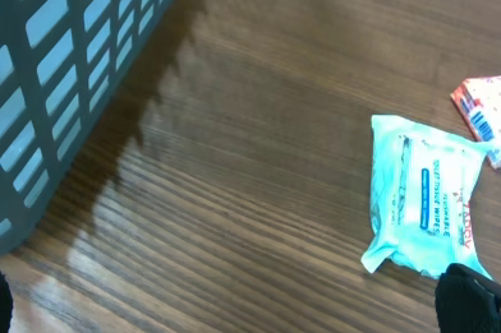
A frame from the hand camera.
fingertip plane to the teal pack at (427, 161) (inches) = 6.8
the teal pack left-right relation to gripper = right
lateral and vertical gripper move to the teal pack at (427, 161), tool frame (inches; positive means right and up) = 5.3, -2.4
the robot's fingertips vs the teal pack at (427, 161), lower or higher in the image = lower
